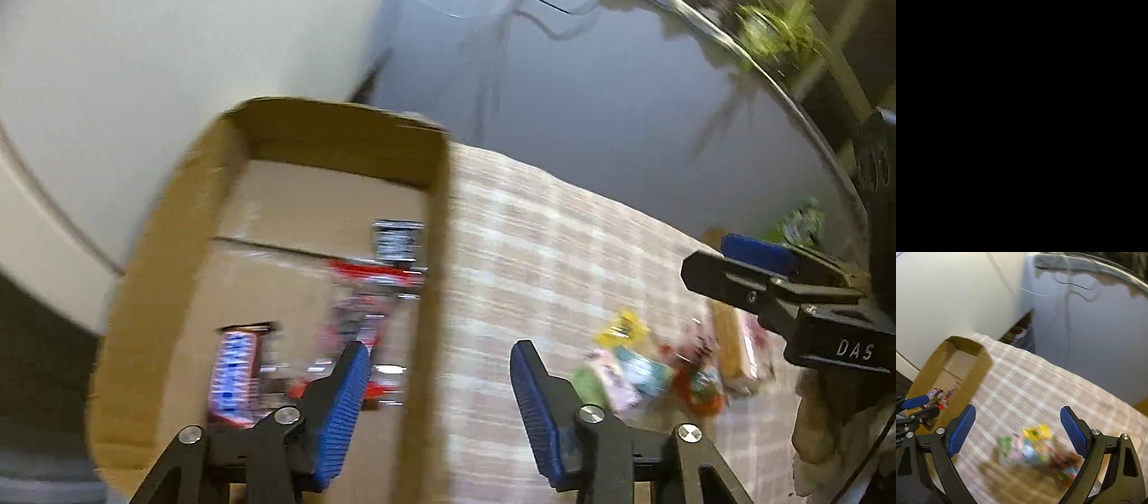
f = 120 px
camera-to-yellow wrapper at [1037, 431] minus camera-to-surface at [1077, 463] in millimeters? No need to be exact.
Answer:
55 mm
Check if the surface at [1010, 323] is closer to camera than the surface at [968, 454].
Answer:
no
Estimate the true distance between the surface at [1040, 332] and the yellow wrapper at [1037, 431]. (Unit: millimeters) No need to be exact.
Answer:
696 mm
What is the distance between the camera and the surface at [940, 436] in millimeters? No need to be exact.
Answer:
60 mm
Estimate the camera's range to the surface at [978, 406]. (Unit: millimeters) No need to be exact.
Answer:
244 mm
Estimate the camera's range to the surface at [1027, 454]. (Unit: millimeters) No need to be exact.
Answer:
170 mm
